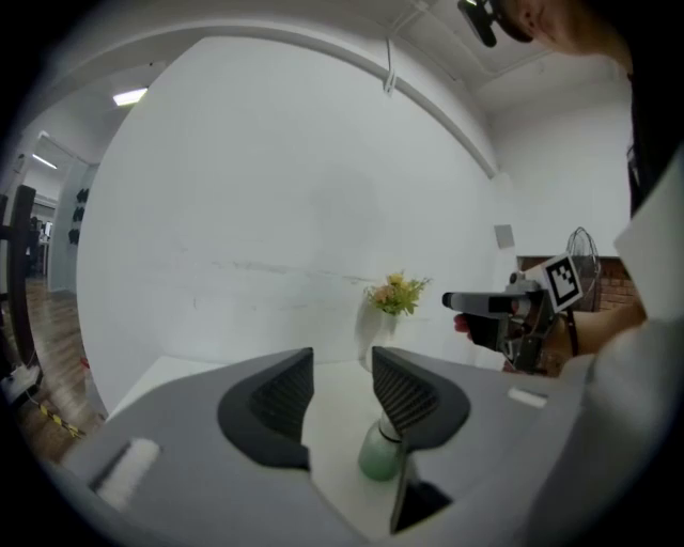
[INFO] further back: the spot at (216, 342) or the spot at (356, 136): The spot at (356, 136)
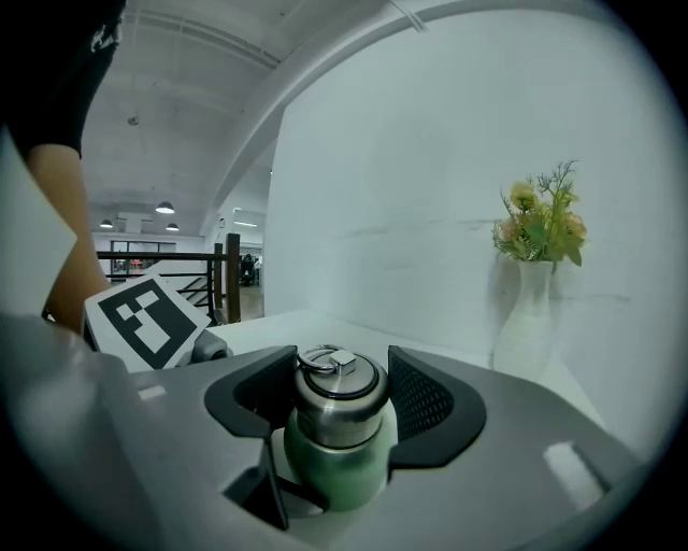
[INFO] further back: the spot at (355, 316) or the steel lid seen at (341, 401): The spot at (355, 316)
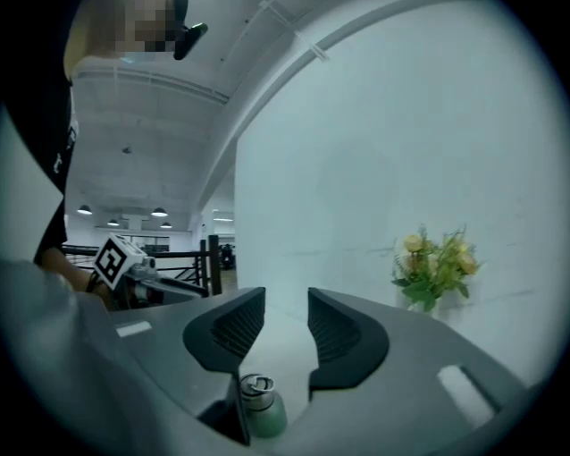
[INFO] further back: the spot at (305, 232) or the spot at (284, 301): The spot at (284, 301)
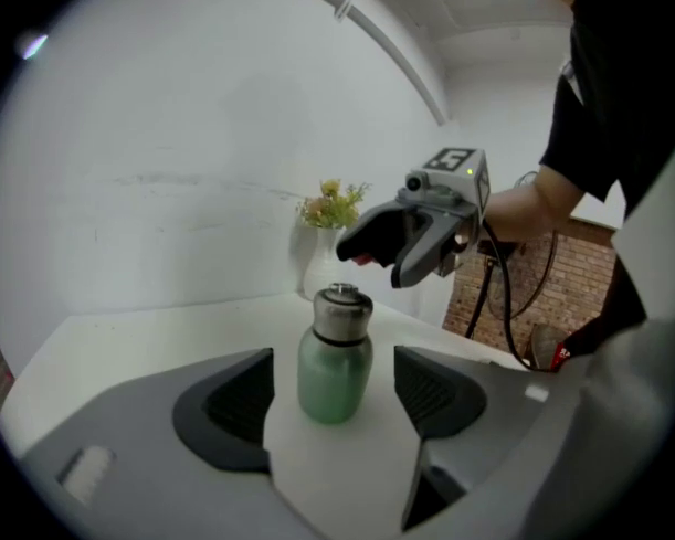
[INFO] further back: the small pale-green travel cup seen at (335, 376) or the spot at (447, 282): The spot at (447, 282)
